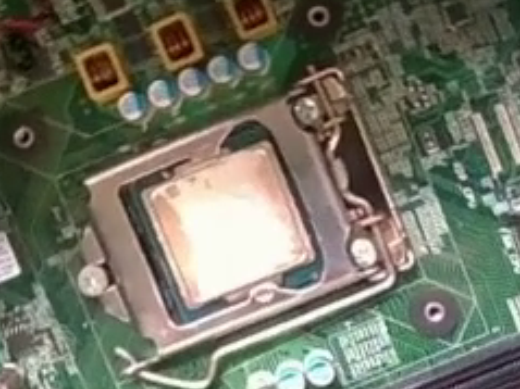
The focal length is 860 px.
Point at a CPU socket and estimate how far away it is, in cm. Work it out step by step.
Position in the image: (246, 231)
Endpoints: (101, 302), (381, 176)
Span in pixels = sqrt((381 - 101)^2 + (302 - 176)^2) = 307 px
Real span ≈ 7.3 cm
Depth = focal length * real span / span in pixels = 860 * 7.3 / 307 = 20.4 cm
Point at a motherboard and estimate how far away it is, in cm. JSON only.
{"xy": [105, 183], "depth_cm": 20.1}
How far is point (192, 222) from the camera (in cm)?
20.1
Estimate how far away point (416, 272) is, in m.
0.206
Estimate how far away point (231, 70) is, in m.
0.195
